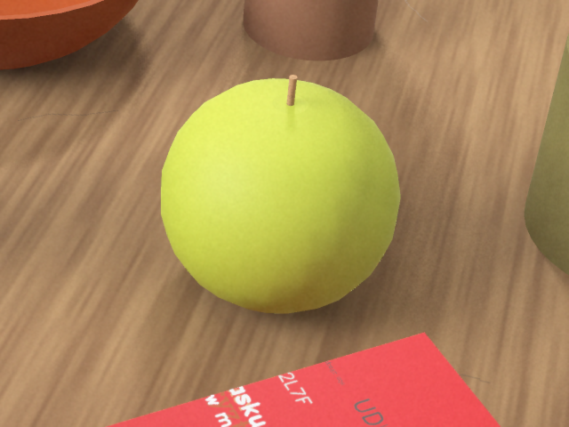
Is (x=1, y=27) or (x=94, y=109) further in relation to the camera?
(x=94, y=109)

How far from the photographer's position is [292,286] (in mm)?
432

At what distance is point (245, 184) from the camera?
42.1 cm

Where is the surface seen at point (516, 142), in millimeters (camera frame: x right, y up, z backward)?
(96, 29, -564)

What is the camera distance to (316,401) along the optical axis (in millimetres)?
357

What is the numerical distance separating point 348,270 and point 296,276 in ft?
0.06

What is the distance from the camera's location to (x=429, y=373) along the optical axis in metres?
0.37

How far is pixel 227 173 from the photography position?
424 mm

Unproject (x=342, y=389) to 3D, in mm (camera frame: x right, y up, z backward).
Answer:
(15, -47, -362)

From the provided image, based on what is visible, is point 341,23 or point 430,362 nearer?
point 430,362

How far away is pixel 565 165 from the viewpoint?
48.3cm

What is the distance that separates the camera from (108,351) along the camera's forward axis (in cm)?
44.6

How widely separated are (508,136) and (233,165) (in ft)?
0.59

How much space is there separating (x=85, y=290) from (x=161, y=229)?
0.142 feet

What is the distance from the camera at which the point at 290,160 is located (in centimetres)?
42.2

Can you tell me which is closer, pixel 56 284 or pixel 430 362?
pixel 430 362

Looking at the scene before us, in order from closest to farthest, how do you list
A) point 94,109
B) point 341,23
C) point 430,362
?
point 430,362
point 94,109
point 341,23

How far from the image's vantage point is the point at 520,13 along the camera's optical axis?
0.65 metres

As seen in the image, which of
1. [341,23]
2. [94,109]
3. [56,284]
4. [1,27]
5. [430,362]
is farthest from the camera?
[341,23]

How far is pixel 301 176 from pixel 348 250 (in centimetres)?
2.9

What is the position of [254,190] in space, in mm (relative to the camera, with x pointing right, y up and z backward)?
(-9, 7, -420)

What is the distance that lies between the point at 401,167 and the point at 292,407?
205 millimetres

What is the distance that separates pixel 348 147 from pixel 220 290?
0.206ft
